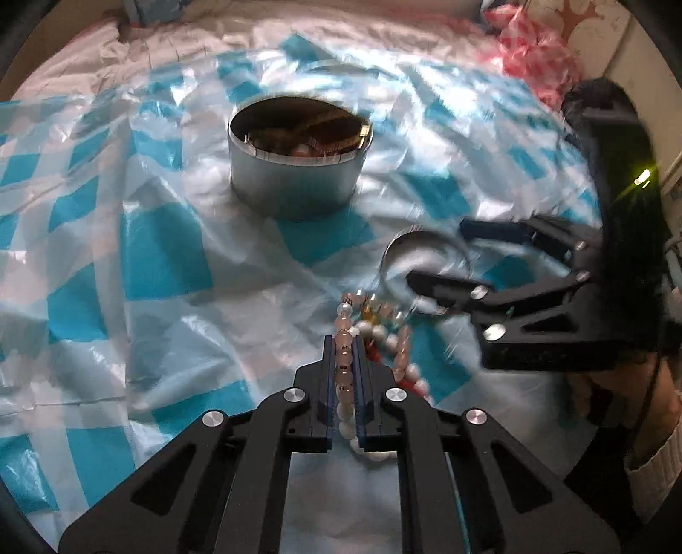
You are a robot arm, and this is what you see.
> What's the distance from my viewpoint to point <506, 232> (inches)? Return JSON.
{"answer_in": 6.3}
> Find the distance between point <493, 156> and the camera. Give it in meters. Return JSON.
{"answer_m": 0.256}
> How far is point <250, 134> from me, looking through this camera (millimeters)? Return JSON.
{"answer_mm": 165}
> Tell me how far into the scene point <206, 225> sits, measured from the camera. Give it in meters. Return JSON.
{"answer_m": 0.137}
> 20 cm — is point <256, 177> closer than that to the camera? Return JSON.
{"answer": true}
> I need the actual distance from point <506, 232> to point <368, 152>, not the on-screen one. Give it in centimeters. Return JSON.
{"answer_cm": 13.4}
